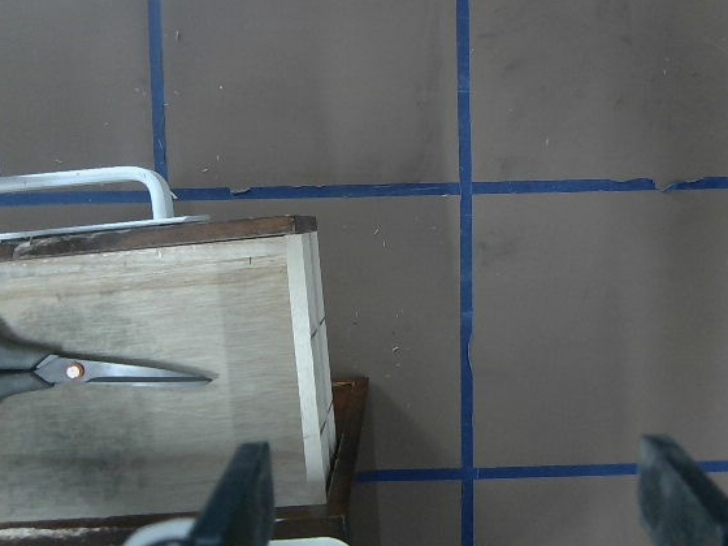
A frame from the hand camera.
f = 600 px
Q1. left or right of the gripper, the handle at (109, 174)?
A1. left

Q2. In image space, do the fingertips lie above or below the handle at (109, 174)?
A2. In the picture, the fingertips are below the handle at (109, 174).

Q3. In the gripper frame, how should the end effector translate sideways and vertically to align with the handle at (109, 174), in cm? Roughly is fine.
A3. The gripper should go 18 centimetres left and 7 centimetres up.

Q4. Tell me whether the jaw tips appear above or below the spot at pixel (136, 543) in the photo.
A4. In the photo, the jaw tips are above the spot at pixel (136, 543).

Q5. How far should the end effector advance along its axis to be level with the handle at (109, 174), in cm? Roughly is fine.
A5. 18 centimetres or so.

